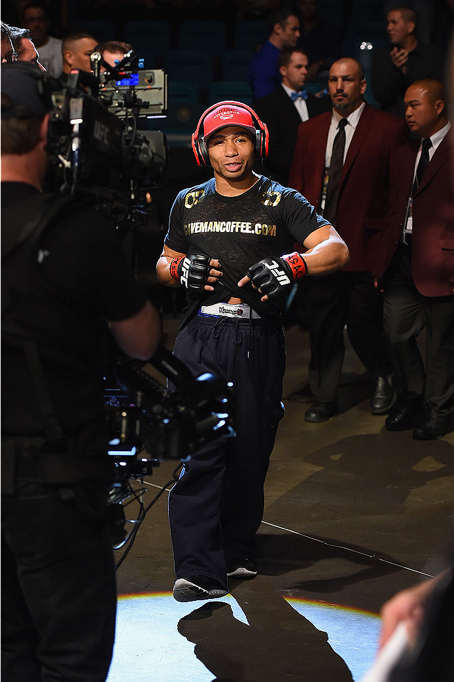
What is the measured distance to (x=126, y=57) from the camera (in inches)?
119

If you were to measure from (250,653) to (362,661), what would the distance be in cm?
40

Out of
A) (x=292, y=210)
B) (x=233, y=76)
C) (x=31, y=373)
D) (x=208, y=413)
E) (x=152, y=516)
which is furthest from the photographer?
(x=233, y=76)

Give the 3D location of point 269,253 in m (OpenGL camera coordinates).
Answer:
(0.18, 0.37, -3.68)

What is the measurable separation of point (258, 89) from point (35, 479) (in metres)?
7.04

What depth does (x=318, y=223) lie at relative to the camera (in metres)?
3.62

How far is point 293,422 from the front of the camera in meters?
5.98

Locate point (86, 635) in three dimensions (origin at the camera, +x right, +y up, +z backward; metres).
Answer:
(-0.34, -0.71, -2.10)

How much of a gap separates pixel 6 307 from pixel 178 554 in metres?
1.88

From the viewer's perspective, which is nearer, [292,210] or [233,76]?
[292,210]

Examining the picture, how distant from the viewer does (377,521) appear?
435 cm

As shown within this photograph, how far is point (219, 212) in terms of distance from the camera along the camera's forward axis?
369cm

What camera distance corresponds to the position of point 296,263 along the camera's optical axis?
3508 millimetres

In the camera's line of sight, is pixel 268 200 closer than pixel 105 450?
No

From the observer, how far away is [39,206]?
2006 millimetres

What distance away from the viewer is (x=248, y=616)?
346cm

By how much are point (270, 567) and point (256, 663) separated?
0.85 m

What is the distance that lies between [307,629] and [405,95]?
141 inches

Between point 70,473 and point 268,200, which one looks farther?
point 268,200

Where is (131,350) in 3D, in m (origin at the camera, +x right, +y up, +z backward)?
(-0.24, -0.02, -2.22)

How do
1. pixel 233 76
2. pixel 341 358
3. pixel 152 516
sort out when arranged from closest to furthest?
pixel 152 516 < pixel 341 358 < pixel 233 76

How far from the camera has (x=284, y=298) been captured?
3.68 meters

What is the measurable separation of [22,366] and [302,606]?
78.5 inches
